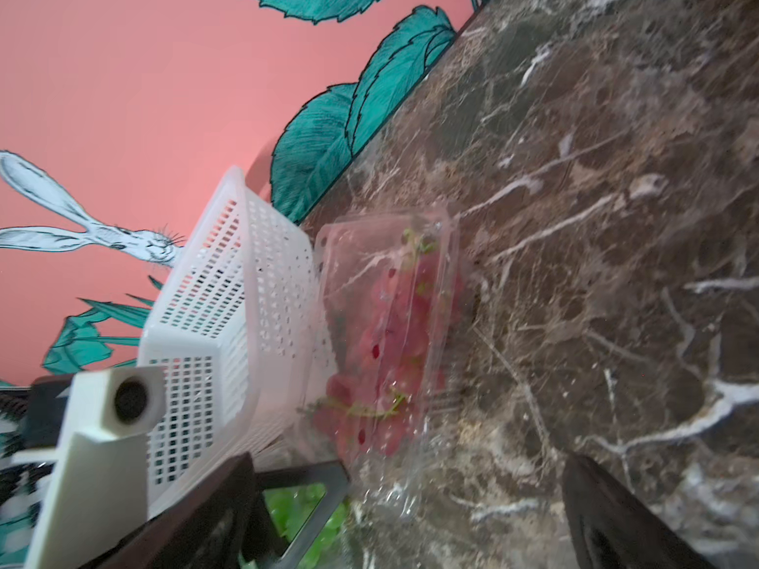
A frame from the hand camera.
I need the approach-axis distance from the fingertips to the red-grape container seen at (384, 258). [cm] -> 22.6 cm
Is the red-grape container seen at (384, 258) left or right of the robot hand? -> left
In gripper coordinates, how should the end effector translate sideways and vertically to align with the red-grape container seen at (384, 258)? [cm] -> 2.1 cm left and 3.3 cm down
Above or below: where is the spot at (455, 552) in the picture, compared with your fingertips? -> below
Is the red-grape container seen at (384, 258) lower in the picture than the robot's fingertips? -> no
